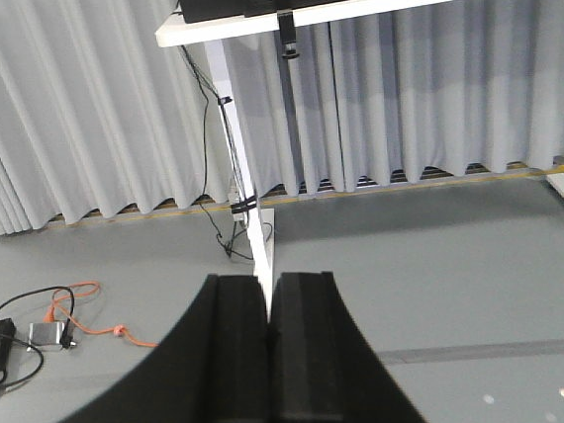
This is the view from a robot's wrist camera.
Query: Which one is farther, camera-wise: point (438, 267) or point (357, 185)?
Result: point (357, 185)
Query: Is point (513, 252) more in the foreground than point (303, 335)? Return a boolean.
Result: false
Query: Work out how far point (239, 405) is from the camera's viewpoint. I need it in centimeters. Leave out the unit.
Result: 8
